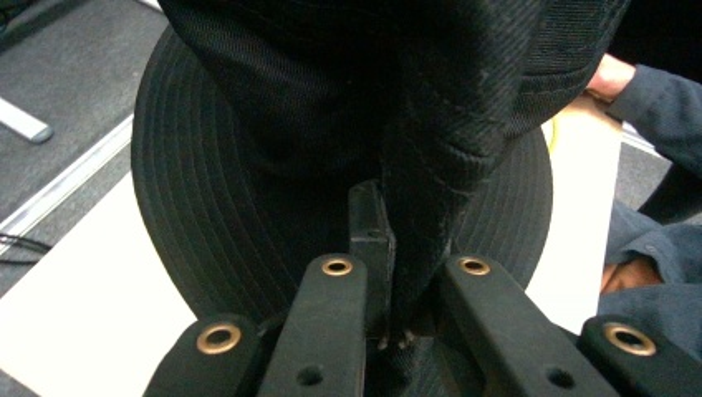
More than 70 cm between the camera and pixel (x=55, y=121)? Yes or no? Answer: Yes
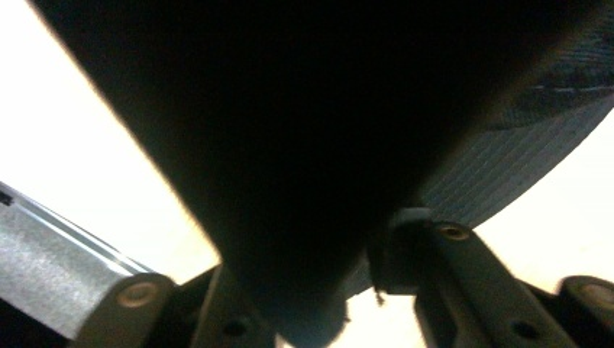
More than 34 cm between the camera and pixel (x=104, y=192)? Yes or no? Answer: No
